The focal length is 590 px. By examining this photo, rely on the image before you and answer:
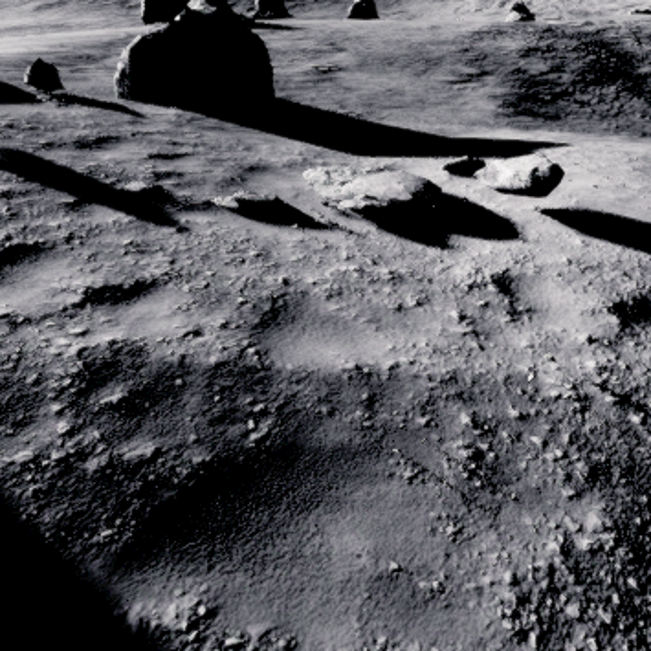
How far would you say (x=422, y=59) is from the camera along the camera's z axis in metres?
20.3

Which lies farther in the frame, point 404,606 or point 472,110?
point 472,110

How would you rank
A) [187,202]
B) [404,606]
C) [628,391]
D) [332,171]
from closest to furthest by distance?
[404,606] < [628,391] < [187,202] < [332,171]

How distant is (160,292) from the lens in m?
4.29

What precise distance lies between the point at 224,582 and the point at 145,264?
2875mm

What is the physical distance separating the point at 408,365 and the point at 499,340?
0.96 m

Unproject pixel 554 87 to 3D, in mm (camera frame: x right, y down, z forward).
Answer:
(6932, -7281, 18594)

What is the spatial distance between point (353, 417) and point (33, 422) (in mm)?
1765

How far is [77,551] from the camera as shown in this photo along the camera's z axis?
2.51m

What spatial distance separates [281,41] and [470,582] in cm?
2239

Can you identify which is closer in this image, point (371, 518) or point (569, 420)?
point (371, 518)

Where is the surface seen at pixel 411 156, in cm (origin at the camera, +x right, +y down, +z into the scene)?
(135, -271, 961)

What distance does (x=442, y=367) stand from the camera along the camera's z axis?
401 centimetres

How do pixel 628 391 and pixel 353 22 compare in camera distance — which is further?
pixel 353 22

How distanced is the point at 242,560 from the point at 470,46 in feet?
77.9

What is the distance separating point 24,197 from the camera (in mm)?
5597

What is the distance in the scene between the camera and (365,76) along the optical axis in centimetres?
1765

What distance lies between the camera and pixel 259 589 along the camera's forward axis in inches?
100.0

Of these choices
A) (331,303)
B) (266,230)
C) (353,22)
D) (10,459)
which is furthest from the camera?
(353,22)

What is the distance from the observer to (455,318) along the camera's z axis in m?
4.74

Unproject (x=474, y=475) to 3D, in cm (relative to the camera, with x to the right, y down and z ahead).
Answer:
(81, 83, 330)

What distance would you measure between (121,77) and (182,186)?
6.19m

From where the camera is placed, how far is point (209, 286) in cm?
451
